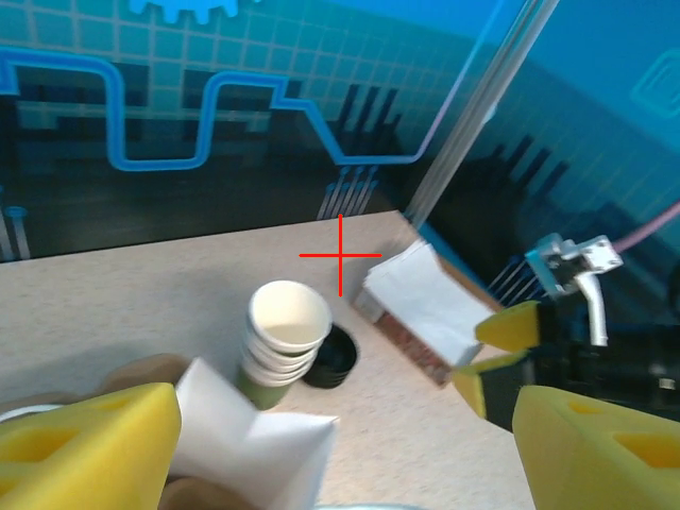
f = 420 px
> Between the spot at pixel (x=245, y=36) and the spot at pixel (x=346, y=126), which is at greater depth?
spot at pixel (x=346, y=126)
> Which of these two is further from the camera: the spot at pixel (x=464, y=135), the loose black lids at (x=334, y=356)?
spot at pixel (x=464, y=135)
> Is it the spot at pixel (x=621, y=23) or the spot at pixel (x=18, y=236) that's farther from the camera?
spot at pixel (x=621, y=23)
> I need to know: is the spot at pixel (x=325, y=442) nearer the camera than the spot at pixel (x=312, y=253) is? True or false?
True
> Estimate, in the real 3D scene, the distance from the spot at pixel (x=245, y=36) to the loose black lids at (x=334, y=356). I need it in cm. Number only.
45
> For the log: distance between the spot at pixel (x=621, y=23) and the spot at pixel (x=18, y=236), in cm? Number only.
94
